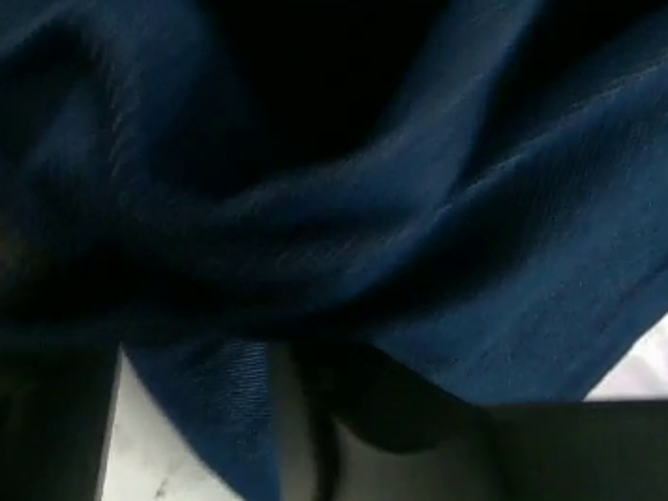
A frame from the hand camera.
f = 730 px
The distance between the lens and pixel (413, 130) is 11.2 cm.
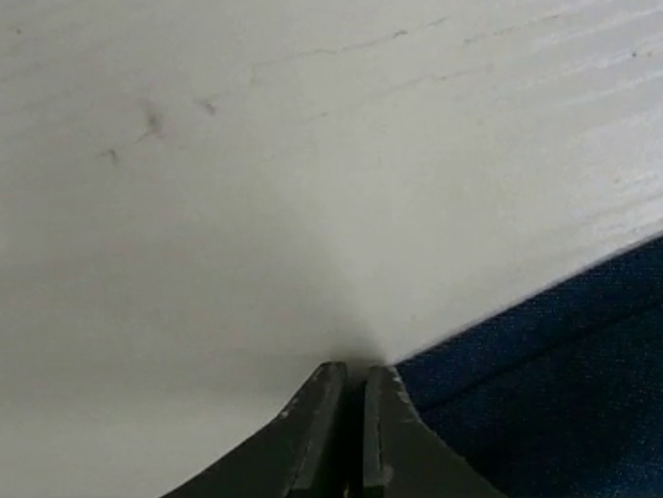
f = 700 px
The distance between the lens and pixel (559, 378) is 14.2 cm.
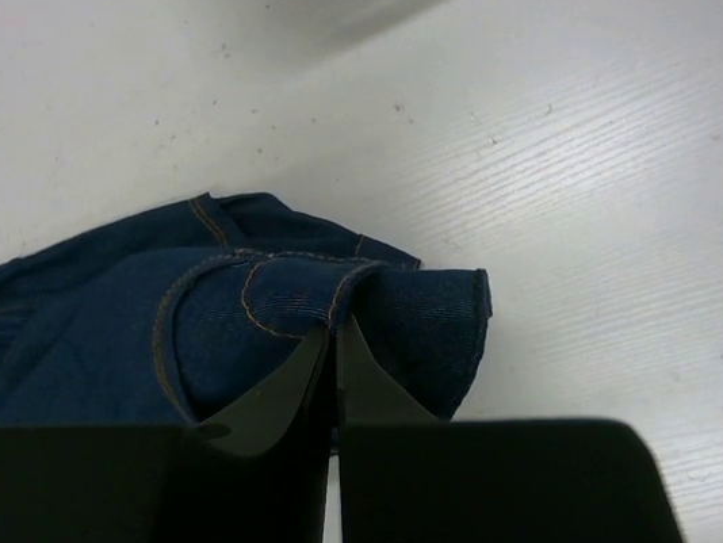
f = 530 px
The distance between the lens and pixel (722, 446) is 29.1 cm.
